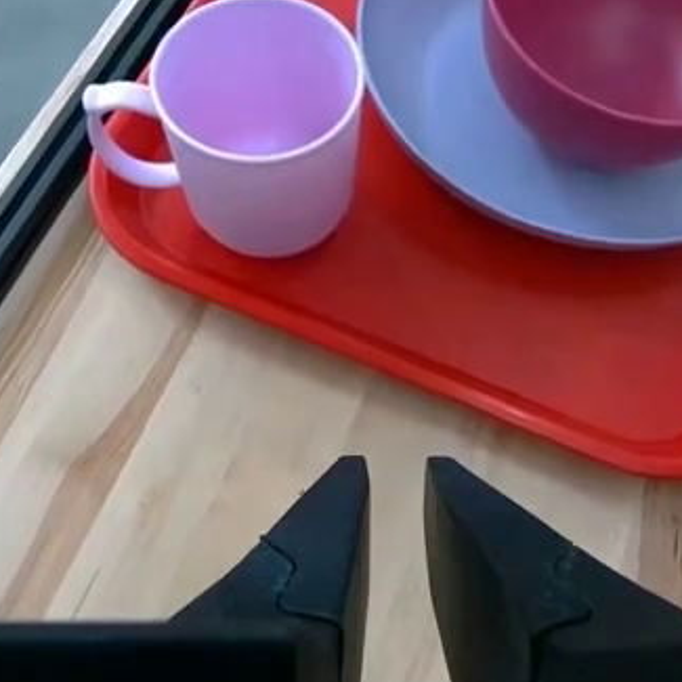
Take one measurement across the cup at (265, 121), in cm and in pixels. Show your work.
True size ≈ 9.5 cm
Opposite edges: (157, 52), (353, 178)
Size in pixels = √((353 - 157)² + (178 - 52)²) = 233 px
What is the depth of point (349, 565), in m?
0.072
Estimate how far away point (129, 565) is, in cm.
29.4
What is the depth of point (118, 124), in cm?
35.0
